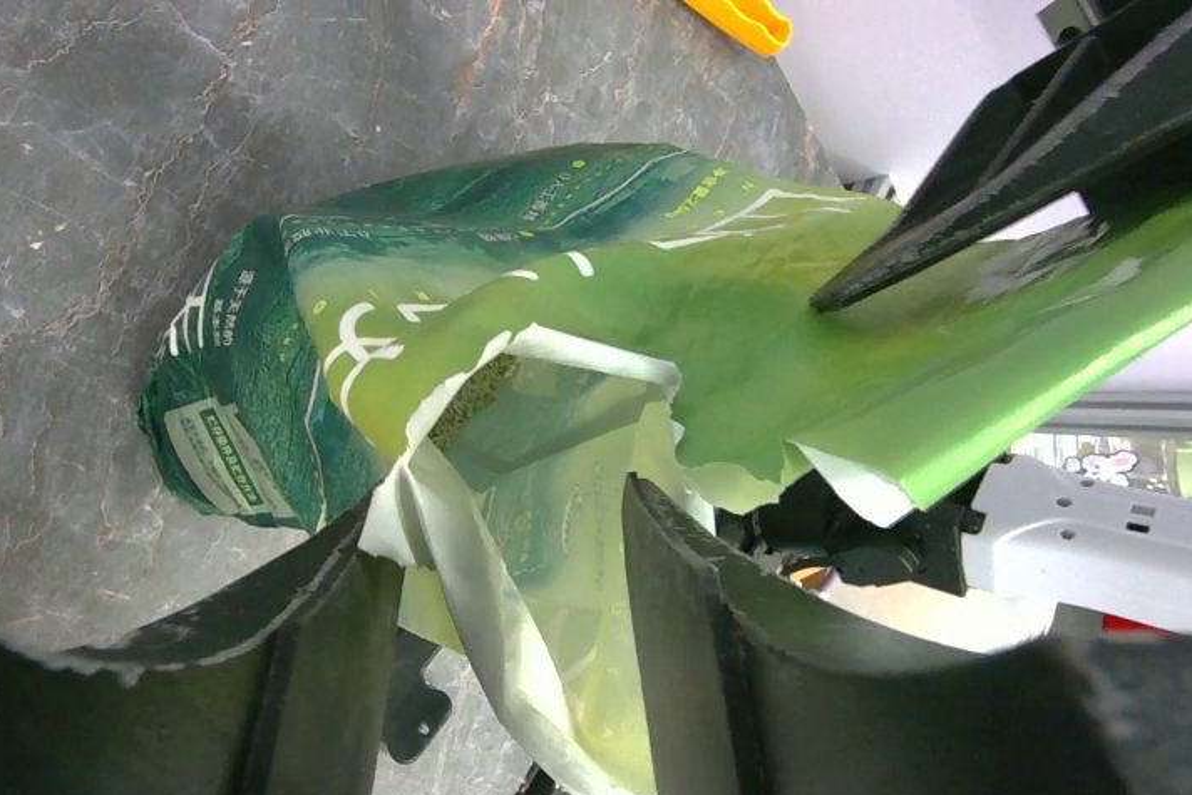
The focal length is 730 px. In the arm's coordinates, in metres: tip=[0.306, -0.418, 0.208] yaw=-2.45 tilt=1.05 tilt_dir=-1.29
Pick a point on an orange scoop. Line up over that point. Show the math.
Orange scoop: at (765, 41)
Going straight down, the gripper lands at: (256, 461)
Gap right in the picture: about 0.317 m
Gap up in the picture: about 0.272 m
Picture right, in the arm's axes = (cos(yaw), sin(yaw)) = (cos(-2.45), sin(-2.45)) = (-0.770, -0.638)
Picture up, in the arm's axes = (-sin(yaw), cos(yaw)) = (0.638, -0.770)
Move = gap right * picture right + gap up * picture up = 0.317 * (-0.770, -0.638) + 0.272 * (0.638, -0.770) = (-0.071, -0.412) m
Goal = tip + move = (0.306, -0.418) + (-0.071, -0.412) = (0.235, -0.830) m
Length of the move = sqrt((-0.071)^2 + (-0.412)^2) = 0.418 m
Lined up to begin with (within 0.02 m)? 0.418 >= 0.02, so no
